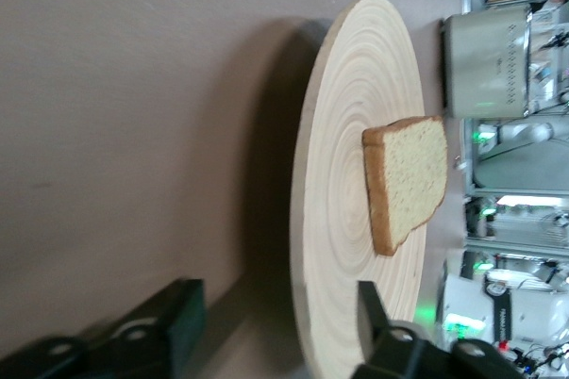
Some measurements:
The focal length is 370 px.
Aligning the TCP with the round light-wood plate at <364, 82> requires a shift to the right.
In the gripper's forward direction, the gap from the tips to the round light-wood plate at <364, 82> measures 13.2 cm.
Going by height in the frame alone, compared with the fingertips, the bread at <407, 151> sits higher.
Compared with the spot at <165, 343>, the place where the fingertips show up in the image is higher.
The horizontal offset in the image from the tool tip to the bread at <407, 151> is 10.5 cm to the right.
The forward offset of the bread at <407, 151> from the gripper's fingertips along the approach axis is 17.7 cm.
